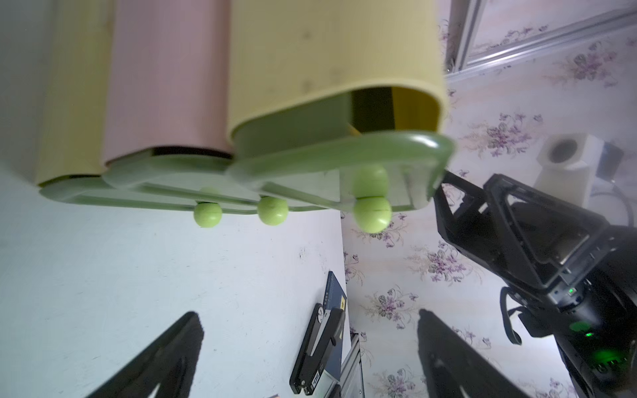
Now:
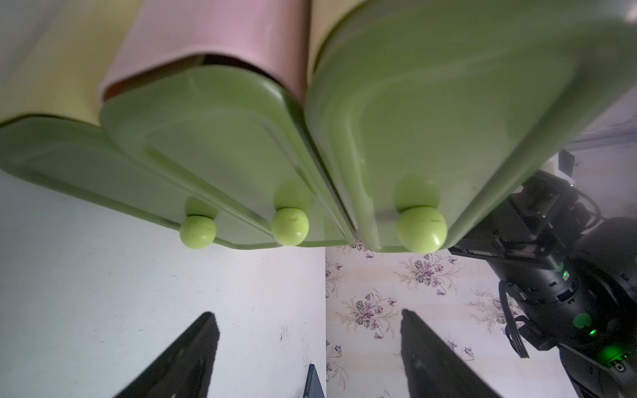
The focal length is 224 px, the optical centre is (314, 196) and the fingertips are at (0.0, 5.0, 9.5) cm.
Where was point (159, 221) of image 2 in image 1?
[176, 208]
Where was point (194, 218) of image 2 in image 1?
[202, 205]
